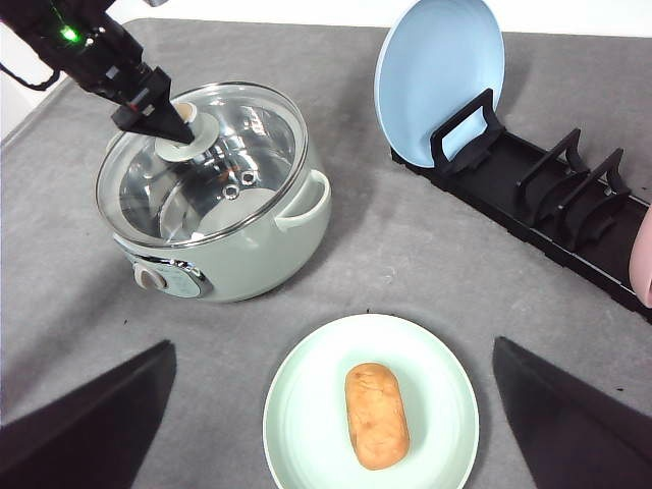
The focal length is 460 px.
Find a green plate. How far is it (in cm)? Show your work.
Pixel: (309, 452)
Endpoints: (266, 401), (475, 401)
Size in pixels = 475 - 266 = 209 px
True size ≈ 19.8 cm
Depth = focal length * true size / size in pixels = 460 * 19.8 / 209 = 43.6 cm
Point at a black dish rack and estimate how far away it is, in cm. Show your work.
Pixel: (581, 216)
Endpoints: (519, 238), (577, 148)
Size in pixels = sqrt((577 - 519)^2 + (238 - 148)^2) = 107 px
True size ≈ 12.0 cm
Depth = focal length * true size / size in pixels = 460 * 12.0 / 107 = 51.6 cm
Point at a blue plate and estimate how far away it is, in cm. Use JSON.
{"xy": [442, 55], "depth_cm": 55.4}
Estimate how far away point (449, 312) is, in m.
0.494
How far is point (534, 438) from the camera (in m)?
0.095
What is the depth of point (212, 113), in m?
0.573
